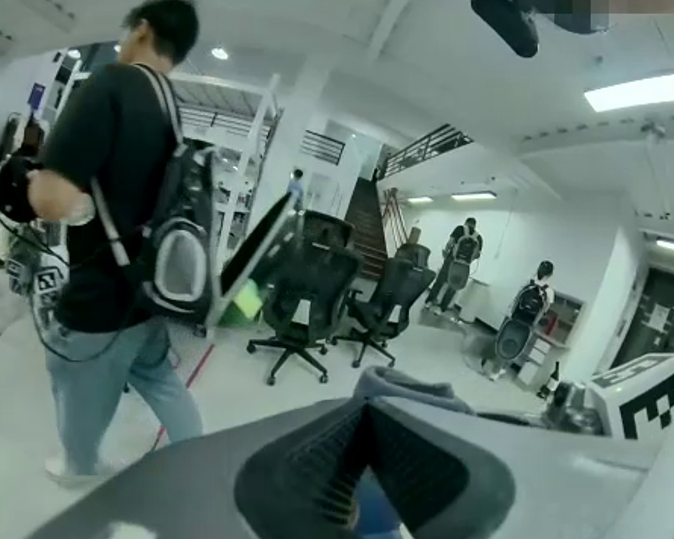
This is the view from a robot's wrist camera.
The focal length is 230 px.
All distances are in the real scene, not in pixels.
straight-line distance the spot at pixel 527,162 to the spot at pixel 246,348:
3.57 meters
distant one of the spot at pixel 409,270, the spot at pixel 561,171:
the spot at pixel 561,171
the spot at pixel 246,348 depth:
1.65 meters
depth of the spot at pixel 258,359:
1.58 meters
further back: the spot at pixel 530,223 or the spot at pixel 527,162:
the spot at pixel 530,223
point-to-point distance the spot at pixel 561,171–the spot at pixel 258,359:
3.93 meters
